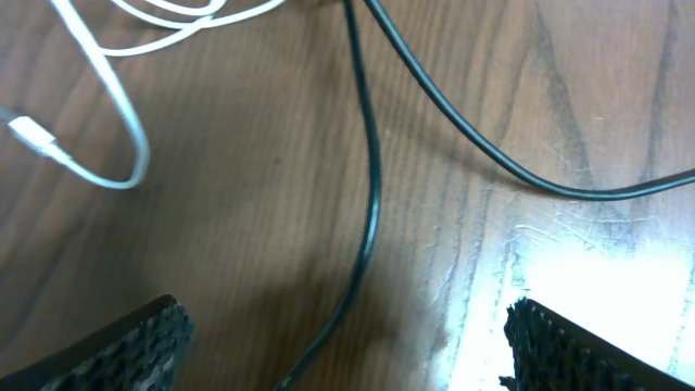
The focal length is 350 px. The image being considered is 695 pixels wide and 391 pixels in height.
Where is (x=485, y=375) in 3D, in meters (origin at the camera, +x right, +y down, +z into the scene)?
(0.054, 0.072, 0.140)

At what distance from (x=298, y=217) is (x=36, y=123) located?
131 millimetres

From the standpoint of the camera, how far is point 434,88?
6.06 inches

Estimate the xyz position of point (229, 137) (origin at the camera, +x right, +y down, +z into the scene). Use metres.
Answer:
(-0.055, -0.027, 0.160)

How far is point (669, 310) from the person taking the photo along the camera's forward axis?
0.469 ft

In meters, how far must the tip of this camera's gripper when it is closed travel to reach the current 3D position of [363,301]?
0.052

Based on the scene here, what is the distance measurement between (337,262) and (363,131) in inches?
2.33

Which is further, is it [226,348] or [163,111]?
[163,111]

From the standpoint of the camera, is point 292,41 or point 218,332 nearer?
point 218,332

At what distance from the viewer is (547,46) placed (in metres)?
0.167

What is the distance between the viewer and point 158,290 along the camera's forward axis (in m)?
0.148

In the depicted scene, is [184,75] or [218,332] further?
[184,75]

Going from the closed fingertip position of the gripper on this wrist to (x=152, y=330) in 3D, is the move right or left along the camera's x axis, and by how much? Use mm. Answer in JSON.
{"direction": "left", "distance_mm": 47}

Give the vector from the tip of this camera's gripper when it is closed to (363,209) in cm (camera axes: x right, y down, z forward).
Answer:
(0.7, -2.8, 5.8)

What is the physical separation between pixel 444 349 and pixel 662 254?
10.1 centimetres

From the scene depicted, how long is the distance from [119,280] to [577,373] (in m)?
0.164

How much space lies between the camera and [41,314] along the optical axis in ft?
0.479

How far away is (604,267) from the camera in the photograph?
0.147 m

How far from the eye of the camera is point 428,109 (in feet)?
0.532

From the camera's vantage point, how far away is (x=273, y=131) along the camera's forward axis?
161mm

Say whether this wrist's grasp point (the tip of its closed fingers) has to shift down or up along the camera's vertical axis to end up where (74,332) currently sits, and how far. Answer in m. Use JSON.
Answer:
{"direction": "down", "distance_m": 0.023}

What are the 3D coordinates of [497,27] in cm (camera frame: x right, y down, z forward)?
(7.2, -8.1, 17.0)

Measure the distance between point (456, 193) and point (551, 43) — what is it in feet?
0.291

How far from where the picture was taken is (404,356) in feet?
0.465

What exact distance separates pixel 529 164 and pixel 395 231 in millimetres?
67
